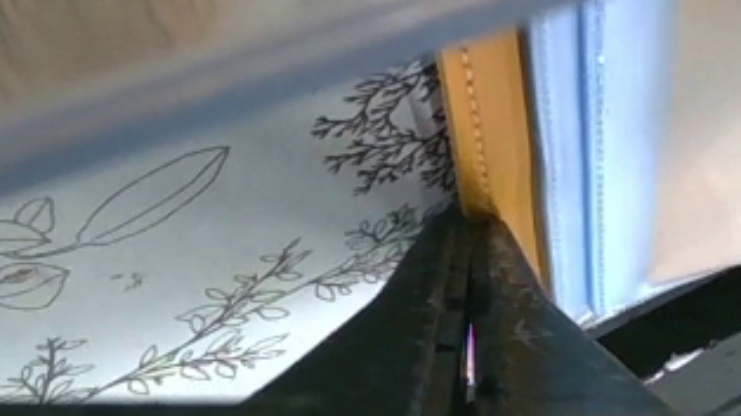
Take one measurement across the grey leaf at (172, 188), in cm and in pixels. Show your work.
Actual size ≈ 1.9 cm
Edge pixels: (78, 236), (226, 162)
Size in the image = √((226 − 78)² + (236 − 162)²) = 165 px
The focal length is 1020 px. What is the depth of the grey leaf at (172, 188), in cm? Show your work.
Distance from the camera = focal length × actual size / size in the image = 1020 × 1.9 / 165 = 11.7 cm
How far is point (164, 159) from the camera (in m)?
0.115
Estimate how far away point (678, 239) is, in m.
0.158
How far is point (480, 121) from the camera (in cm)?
13.0
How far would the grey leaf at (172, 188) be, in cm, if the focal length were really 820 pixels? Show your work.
Distance from the camera = focal length × actual size / size in the image = 820 × 1.9 / 165 = 9.4 cm
